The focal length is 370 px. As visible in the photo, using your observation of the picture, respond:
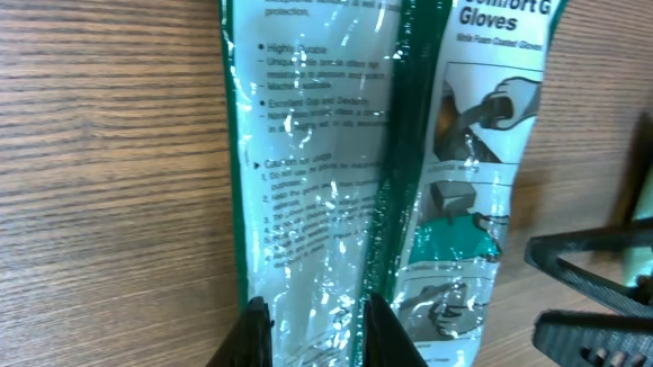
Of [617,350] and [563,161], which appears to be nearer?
[617,350]

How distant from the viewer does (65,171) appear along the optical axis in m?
0.101

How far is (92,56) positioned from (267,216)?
2.59 inches

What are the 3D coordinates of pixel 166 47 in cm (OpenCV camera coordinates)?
(-4.4, -3.8, 10.1)

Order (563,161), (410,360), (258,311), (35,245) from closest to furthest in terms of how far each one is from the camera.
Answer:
(410,360) → (258,311) → (35,245) → (563,161)

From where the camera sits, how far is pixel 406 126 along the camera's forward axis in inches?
5.39

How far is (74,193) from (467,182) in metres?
0.141

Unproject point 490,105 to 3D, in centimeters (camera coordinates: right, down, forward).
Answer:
(6.5, -3.1, 14.4)

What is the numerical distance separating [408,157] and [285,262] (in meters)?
0.061

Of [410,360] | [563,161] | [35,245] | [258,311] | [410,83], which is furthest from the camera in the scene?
[563,161]

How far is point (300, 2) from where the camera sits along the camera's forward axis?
0.340 ft

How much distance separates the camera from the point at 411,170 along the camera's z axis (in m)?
0.144

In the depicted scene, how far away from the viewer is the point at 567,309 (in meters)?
0.272

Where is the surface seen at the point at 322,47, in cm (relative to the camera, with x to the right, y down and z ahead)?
(-0.1, -4.1, 11.1)

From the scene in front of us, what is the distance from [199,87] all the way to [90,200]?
1.81 inches

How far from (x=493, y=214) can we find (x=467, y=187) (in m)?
0.021

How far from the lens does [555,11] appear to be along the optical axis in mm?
141

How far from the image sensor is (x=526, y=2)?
0.132m

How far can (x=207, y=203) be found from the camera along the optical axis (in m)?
0.122

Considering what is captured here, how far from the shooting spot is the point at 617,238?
177 millimetres

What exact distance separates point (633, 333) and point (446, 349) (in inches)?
3.29

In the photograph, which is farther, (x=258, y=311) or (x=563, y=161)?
(x=563, y=161)

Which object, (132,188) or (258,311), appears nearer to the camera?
(258,311)
